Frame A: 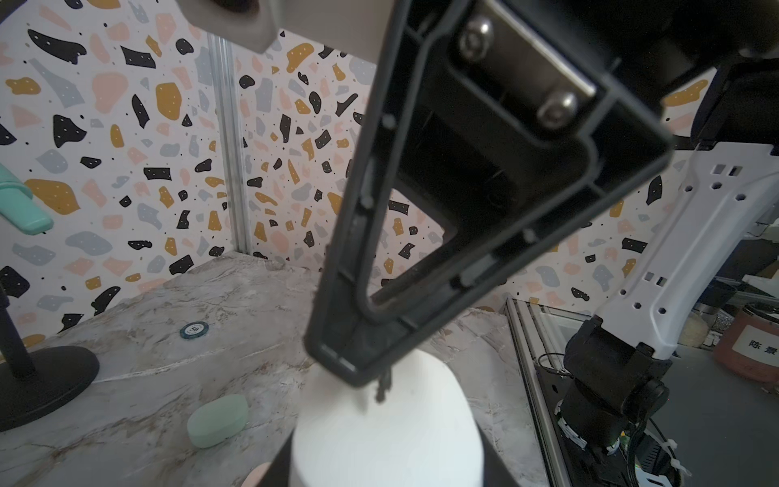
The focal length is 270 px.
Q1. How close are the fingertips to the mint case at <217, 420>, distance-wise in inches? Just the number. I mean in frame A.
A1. 11.8

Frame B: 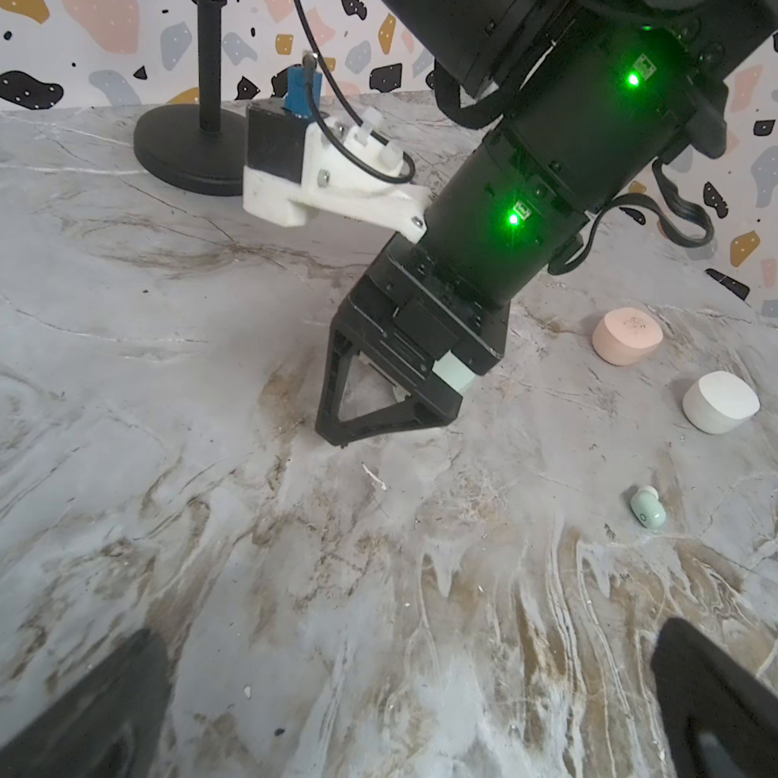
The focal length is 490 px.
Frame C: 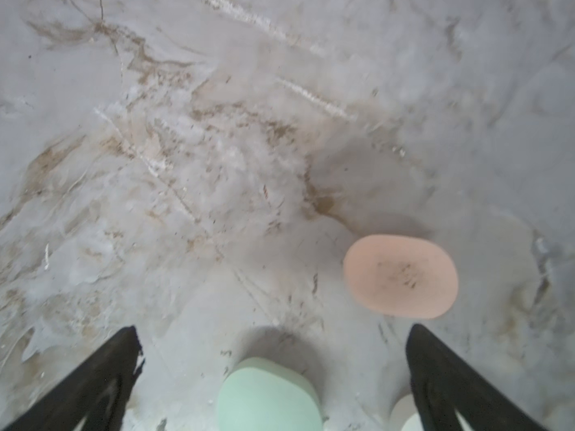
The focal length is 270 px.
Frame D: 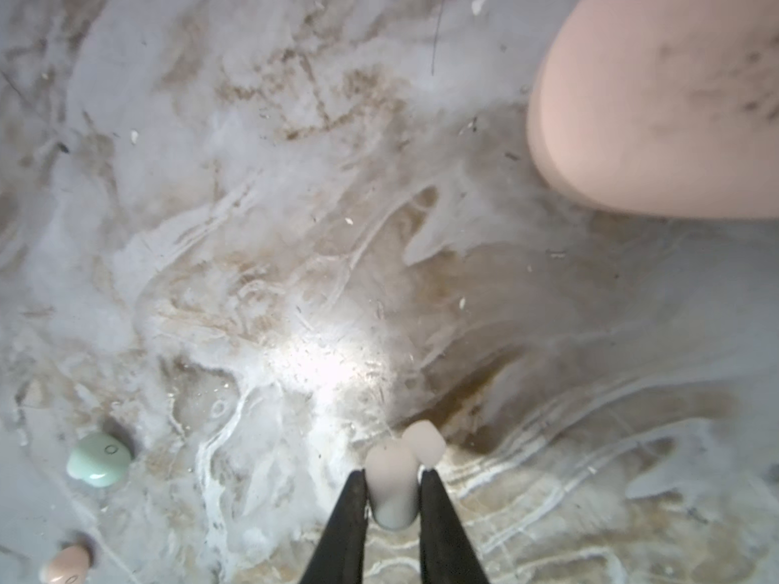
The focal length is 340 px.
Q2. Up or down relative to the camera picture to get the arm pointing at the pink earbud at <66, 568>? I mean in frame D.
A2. down

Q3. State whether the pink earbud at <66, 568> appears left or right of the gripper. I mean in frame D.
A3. left

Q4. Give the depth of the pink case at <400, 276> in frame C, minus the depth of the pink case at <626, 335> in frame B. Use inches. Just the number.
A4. -9.5

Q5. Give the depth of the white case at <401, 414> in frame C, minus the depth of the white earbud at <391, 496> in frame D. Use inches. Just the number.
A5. 2.3

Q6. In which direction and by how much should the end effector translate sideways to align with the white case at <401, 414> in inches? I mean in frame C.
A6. right 2.8

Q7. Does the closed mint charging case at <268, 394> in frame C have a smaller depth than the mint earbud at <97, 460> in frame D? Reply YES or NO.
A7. NO

